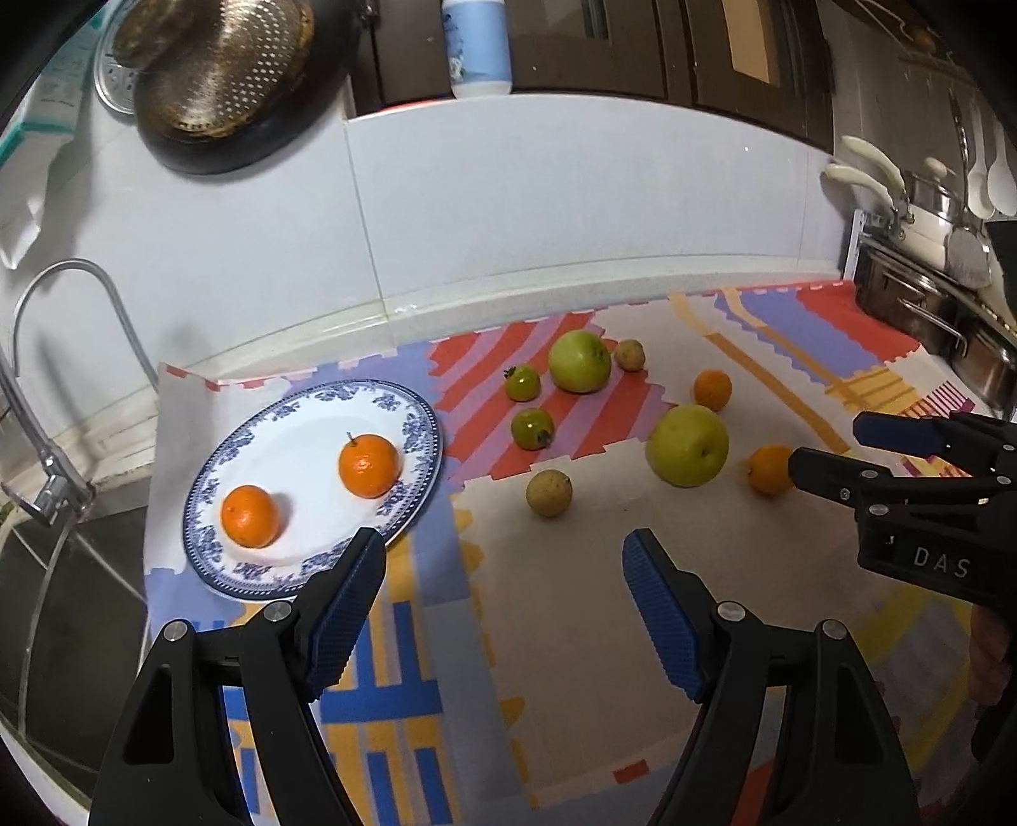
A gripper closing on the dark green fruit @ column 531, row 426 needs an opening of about 3 cm.
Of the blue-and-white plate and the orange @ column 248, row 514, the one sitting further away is the blue-and-white plate.
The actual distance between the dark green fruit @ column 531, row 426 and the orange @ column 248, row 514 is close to 19 cm.
